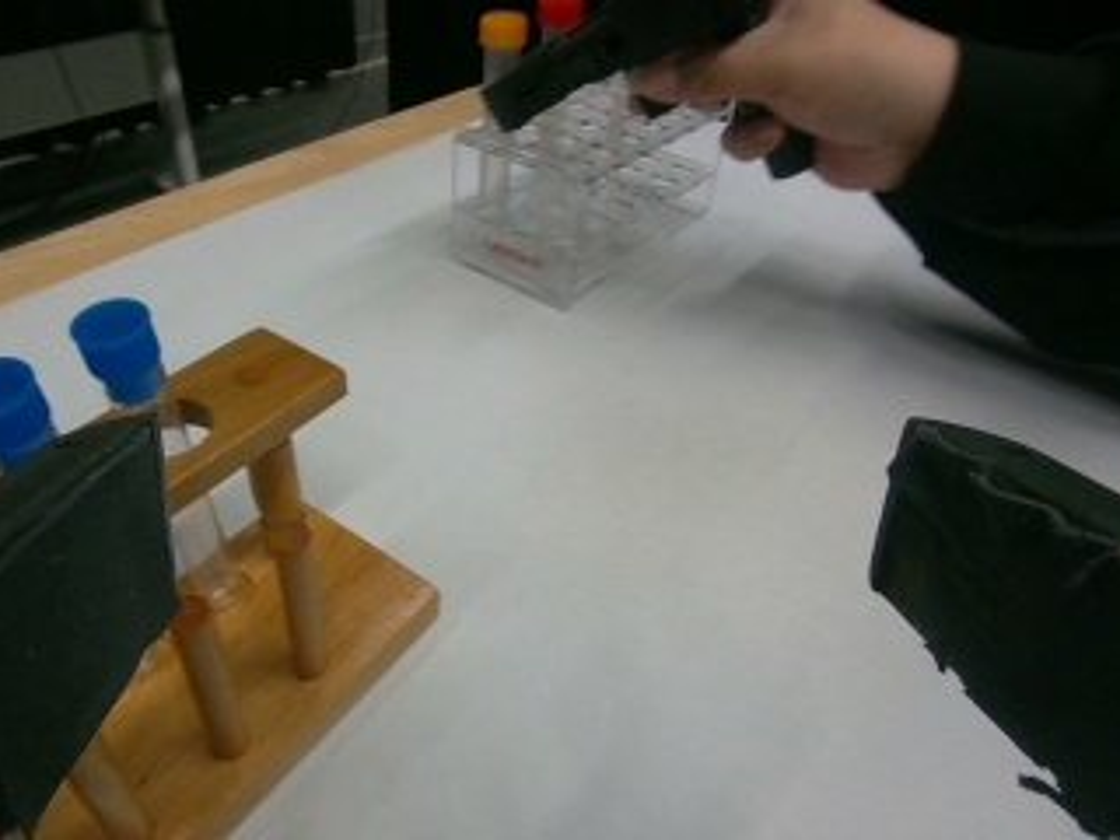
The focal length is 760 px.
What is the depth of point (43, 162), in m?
2.013
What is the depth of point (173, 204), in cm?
52.4
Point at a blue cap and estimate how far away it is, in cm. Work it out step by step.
Location: (113, 334)
Endpoints: (99, 302), (148, 399)
Apparent span = sqrt((148 - 99)**2 + (399 - 302)**2) = 109 px
Actual span ~ 2.3 cm
Distance = focal length * actual span / apparent span = 760 * 2.3 / 109 = 16.0 cm
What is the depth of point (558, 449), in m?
0.312
